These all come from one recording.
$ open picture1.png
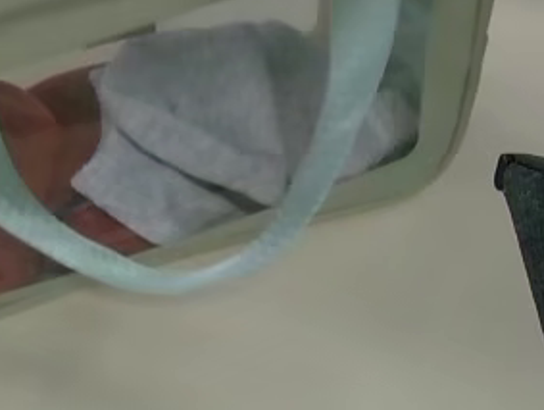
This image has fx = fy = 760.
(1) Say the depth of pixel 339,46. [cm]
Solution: Close to 28.1 cm.
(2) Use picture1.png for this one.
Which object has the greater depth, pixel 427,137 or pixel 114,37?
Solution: The more distant is pixel 427,137.
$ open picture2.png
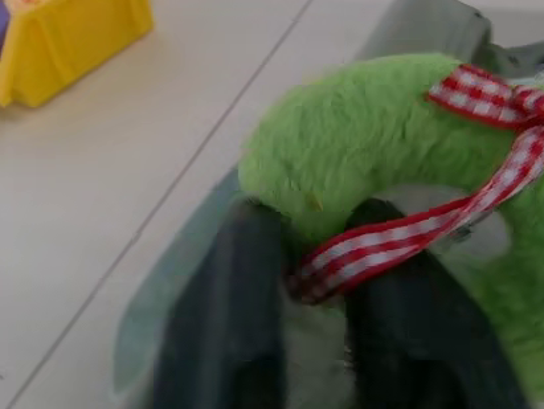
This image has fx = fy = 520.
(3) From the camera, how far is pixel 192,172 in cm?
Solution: About 35.7 cm.
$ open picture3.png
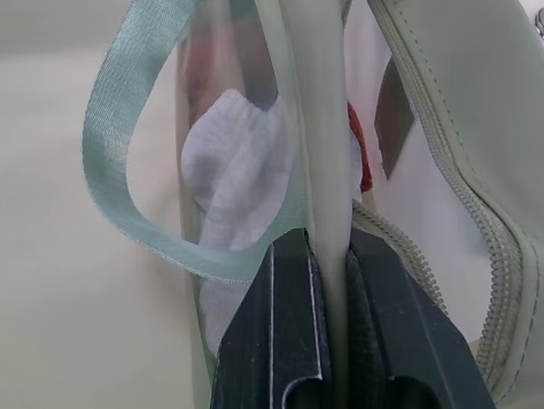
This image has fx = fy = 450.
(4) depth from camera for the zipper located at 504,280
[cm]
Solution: Around 8.6 cm.
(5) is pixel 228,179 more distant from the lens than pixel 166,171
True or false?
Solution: False.
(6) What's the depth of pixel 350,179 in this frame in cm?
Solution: It's about 8.3 cm away.
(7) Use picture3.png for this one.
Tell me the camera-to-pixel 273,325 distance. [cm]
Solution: Roughly 6.3 cm from the viewpoint.
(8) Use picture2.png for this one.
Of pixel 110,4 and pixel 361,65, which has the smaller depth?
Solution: Pixel 361,65, it seems.
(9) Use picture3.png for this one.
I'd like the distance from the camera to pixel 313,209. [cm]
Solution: It's roughly 8.0 cm from the lens.
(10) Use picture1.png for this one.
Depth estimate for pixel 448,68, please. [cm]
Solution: I'd say 30.4 cm.
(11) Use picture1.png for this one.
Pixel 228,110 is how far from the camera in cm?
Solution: The depth is 31.0 cm.
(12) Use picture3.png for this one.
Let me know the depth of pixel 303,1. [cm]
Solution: Looks like 8.8 cm.
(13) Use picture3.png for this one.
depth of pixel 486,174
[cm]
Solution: 10.5 cm.
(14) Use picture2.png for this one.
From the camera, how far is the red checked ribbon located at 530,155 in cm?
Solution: 7.7 cm, roughly.
